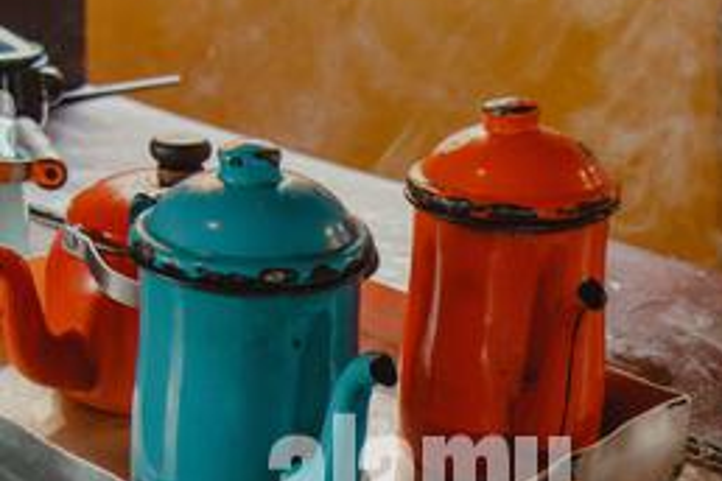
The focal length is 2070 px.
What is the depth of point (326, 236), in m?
1.070
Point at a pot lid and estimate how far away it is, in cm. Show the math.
Location: (253, 227)
Endpoints: (135, 222), (370, 236)
Size in pixels = sqrt((370 - 135)^2 + (236 - 222)^2) = 235 px
True size ≈ 12.1 cm
Distance = focal length * true size / size in pixels = 2070 * 12.1 / 235 = 106.6 cm
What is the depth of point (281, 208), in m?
1.064
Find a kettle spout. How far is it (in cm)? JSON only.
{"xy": [334, 460], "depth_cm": 107.6}
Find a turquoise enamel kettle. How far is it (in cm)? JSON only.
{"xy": [247, 336], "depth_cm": 107.3}
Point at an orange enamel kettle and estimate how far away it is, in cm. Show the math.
Location: (507, 283)
Endpoints: (496, 434), (519, 99)
Size in pixels = sqrt((519 - 496)^2 + (434 - 99)^2) = 336 px
True size ≈ 18.9 cm
Distance = focal length * true size / size in pixels = 2070 * 18.9 / 336 = 116.4 cm
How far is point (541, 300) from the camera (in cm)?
115.7
